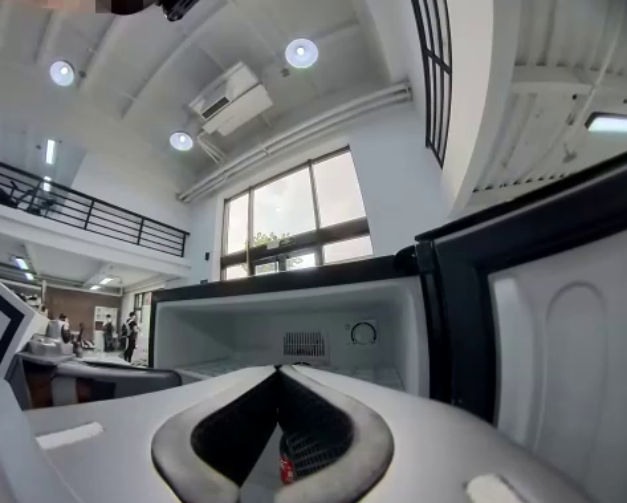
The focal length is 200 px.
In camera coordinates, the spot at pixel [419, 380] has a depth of 144 millimeters.
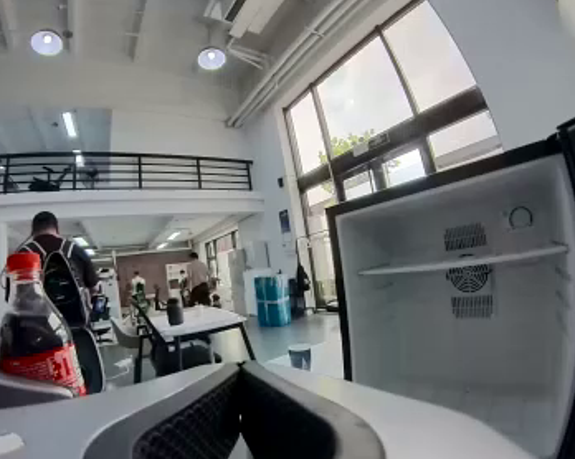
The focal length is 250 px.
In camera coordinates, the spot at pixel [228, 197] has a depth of 5360 millimeters.
